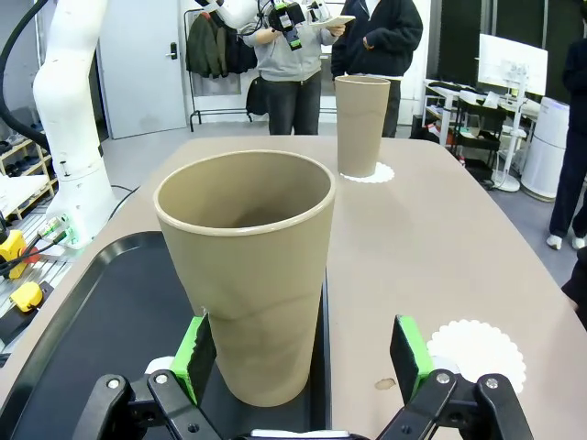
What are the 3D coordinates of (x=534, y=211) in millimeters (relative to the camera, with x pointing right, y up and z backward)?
(1892, 154, -2164)

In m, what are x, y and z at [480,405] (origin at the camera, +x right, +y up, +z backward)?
(0.056, -0.053, -0.080)

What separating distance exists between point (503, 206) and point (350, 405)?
2.558 meters

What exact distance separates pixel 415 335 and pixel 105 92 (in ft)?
15.168

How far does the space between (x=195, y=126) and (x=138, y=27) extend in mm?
1531

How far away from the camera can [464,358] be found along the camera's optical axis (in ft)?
0.796

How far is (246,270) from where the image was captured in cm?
12.9

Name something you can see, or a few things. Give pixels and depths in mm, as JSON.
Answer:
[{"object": "cup", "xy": [246, 276], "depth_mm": 131}, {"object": "bare coaster", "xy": [477, 352], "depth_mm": 246}]

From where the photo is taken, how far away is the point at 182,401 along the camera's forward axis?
82 millimetres

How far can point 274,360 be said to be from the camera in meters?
0.178

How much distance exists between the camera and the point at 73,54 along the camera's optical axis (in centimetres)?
45.3

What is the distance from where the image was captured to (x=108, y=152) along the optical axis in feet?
11.168

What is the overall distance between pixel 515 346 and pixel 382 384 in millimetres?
136

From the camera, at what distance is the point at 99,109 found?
4.265m

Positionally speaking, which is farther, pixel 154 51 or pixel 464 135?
pixel 154 51

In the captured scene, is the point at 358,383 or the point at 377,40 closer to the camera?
the point at 358,383

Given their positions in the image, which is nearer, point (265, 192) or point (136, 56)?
point (265, 192)

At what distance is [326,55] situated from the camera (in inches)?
140.06
